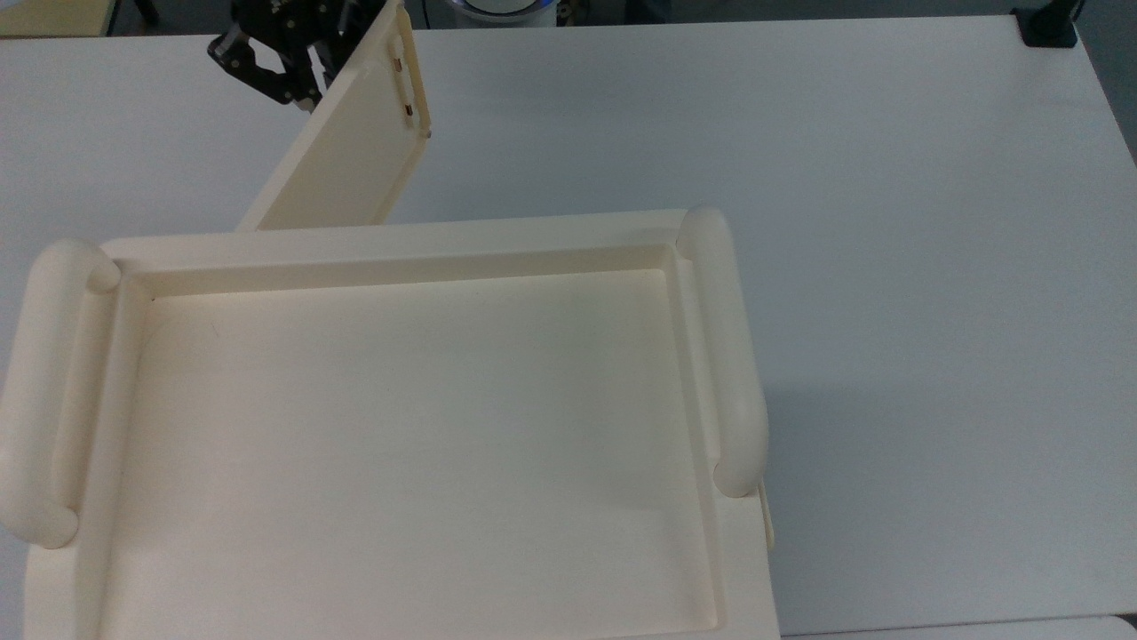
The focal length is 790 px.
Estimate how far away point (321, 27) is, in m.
0.552
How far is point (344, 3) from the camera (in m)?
0.558
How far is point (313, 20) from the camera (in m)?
0.550
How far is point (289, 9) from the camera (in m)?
0.534
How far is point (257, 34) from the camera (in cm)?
53.0
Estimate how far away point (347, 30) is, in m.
0.595
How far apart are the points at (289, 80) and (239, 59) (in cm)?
4.8
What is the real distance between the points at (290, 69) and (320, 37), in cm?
3.2
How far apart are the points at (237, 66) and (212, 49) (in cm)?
2.0
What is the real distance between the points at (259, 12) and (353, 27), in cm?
8.7
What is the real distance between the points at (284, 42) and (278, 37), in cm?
0.5
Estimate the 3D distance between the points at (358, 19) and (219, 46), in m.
0.101
